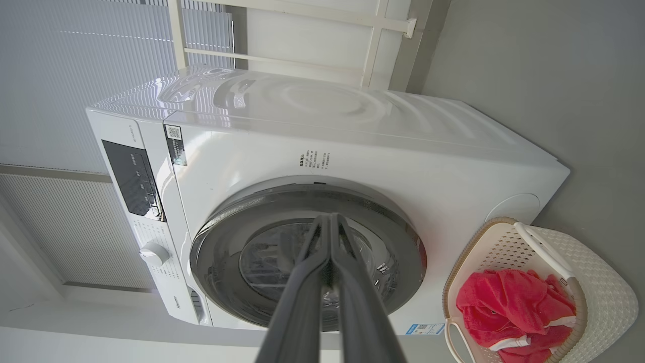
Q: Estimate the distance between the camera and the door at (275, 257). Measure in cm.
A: 54.8 cm
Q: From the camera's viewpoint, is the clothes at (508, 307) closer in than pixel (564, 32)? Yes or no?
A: yes
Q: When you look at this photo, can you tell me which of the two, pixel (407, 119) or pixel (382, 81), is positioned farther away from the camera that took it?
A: pixel (382, 81)
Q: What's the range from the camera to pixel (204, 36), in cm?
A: 107.5 cm
